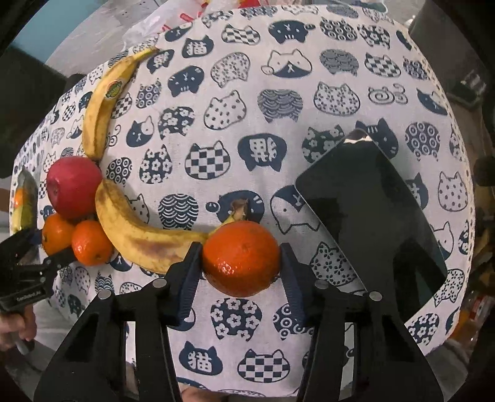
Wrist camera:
Would taping a card over the left half of the image leave the banana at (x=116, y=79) mostly uncovered?
a: yes
b: no
-> b: no
Suppose a robot must pull the banana, not push it, so it ends up further off-centre in the image. Which side of the banana should the gripper hold, right or left?
a: left
b: right
-> a: left
If this photo were flipped top-to-bottom, on which side would the small orange at (x=92, y=246) appear, right or left?
a: left
b: right
-> a: left
False or true: from the camera, it is false that the large orange at (x=241, y=256) is left of the small orange at (x=92, y=246)?
a: false
b: true
-> b: true
